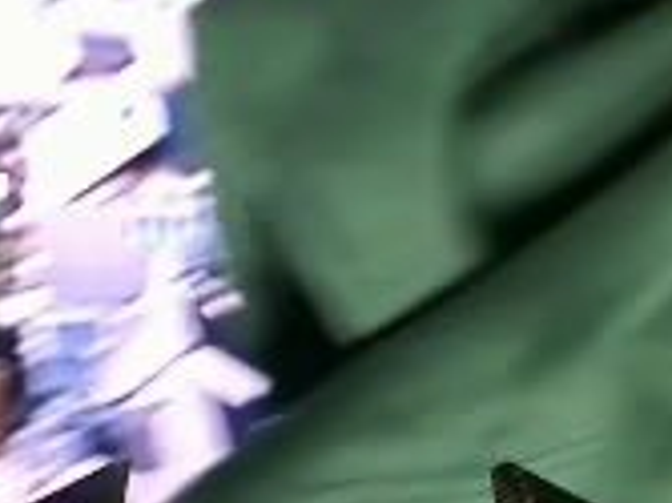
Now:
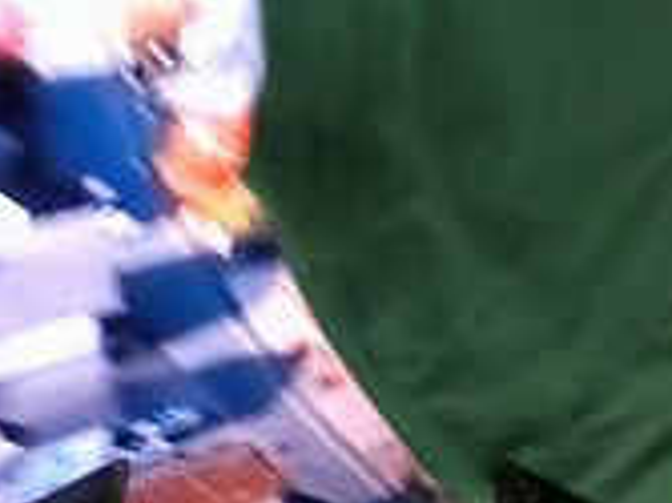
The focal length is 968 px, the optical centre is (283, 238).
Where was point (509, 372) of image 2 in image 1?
out of view
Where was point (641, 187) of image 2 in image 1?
out of view
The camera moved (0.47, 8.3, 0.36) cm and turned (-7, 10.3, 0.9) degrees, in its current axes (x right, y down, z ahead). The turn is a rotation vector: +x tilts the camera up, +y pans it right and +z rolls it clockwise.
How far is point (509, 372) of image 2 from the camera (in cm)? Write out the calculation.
In image 1: out of view, so can't triangulate
Estimated depth ≈ 34.7 cm
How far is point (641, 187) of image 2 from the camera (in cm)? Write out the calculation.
In image 1: out of view, so can't triangulate
Estimated depth ≈ 34.6 cm
